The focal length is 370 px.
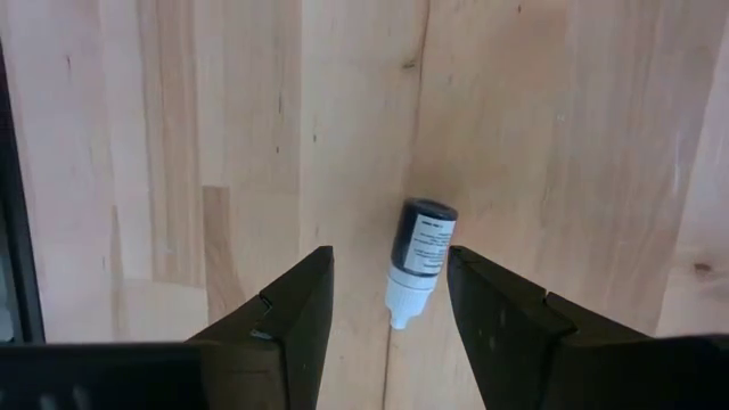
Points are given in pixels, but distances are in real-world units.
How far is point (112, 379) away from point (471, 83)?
4.88 inches

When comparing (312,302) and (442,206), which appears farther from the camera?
(442,206)

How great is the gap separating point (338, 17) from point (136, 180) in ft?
0.365

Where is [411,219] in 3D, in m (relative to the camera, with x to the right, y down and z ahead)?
(0.017, 0.006, 0.124)

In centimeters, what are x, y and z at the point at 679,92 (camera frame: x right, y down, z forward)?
(9.9, -3.4, 11.4)

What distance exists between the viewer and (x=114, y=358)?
0.034m

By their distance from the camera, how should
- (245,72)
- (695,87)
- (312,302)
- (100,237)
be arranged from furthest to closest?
(100,237) > (245,72) > (695,87) > (312,302)

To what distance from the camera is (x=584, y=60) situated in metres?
0.118

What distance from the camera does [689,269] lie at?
123mm

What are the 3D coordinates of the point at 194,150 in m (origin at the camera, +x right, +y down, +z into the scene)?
(-0.070, -0.021, 0.153)

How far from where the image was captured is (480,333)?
89mm

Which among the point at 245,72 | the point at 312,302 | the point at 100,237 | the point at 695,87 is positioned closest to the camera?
the point at 312,302

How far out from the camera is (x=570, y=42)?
118mm

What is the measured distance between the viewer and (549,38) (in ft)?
0.389

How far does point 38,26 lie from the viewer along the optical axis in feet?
0.516

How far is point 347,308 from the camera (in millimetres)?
153

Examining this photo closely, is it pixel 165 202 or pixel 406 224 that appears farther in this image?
pixel 165 202

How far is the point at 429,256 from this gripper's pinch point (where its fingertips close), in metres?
0.019

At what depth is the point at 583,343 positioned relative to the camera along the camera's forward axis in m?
0.057

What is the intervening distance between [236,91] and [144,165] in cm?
5.5

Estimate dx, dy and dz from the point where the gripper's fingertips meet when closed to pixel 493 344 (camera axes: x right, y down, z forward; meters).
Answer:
(0.019, 0.013, -0.027)

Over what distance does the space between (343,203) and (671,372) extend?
4.44 inches

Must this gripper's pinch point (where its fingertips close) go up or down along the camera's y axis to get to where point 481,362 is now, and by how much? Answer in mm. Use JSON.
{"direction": "down", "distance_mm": 20}

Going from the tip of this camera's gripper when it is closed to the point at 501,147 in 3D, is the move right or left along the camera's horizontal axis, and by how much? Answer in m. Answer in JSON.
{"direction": "right", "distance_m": 0.038}

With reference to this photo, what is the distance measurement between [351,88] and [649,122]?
3.89 inches

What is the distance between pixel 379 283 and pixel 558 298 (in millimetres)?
81

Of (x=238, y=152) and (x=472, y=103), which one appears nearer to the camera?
(x=472, y=103)
